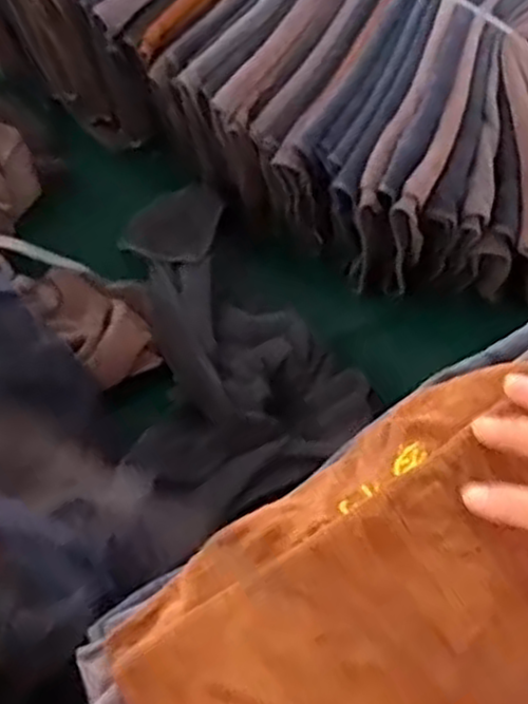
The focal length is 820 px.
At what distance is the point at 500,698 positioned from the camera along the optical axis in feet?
1.151

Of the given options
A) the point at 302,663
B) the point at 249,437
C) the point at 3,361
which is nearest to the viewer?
the point at 302,663

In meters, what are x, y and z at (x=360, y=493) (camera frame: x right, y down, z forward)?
(0.047, 0.069, 0.397)

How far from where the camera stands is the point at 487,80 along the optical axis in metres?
0.625

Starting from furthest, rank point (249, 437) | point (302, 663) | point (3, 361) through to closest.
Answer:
point (249, 437) → point (3, 361) → point (302, 663)

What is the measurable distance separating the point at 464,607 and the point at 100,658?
0.172 metres

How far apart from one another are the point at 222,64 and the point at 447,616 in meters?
0.454

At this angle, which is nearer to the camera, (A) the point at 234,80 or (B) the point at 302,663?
(B) the point at 302,663

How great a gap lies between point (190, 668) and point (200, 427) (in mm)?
326

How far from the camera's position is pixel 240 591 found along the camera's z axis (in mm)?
380

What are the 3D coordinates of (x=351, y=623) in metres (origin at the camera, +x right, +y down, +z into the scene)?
(0.040, 0.122, 0.368)

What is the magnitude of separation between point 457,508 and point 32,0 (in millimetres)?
541

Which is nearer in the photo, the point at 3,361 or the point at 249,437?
the point at 3,361

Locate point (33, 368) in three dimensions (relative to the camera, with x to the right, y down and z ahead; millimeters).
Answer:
(-169, 13, 618)

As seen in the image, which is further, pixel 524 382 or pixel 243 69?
pixel 243 69

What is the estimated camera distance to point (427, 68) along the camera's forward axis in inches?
24.56

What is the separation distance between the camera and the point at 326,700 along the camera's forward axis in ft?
1.174

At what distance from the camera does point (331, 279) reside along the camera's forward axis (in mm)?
751

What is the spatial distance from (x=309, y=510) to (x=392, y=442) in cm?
5.5

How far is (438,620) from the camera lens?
1.196 ft

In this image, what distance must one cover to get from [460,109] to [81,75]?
33.8cm

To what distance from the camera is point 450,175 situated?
602 millimetres

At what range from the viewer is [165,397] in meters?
0.708
